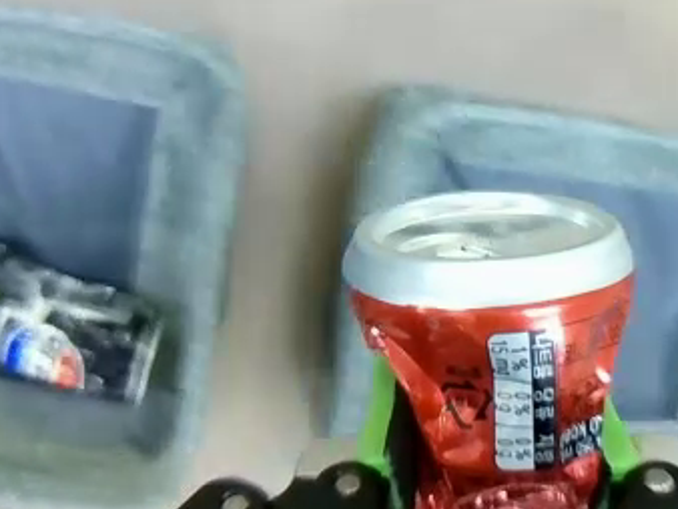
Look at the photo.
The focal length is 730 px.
Comparing how far the spot at (350, 153) and the crushed red can at (492, 379) are from the camera, the nearer is the crushed red can at (492, 379).
The spot at (275, 211) lies at roughly 0.385 m from the camera.
Of the spot at (297, 149) and the spot at (398, 237), the lower depth value goes to the spot at (398, 237).
The spot at (273, 177) has a depth from the camera of 0.380 m.
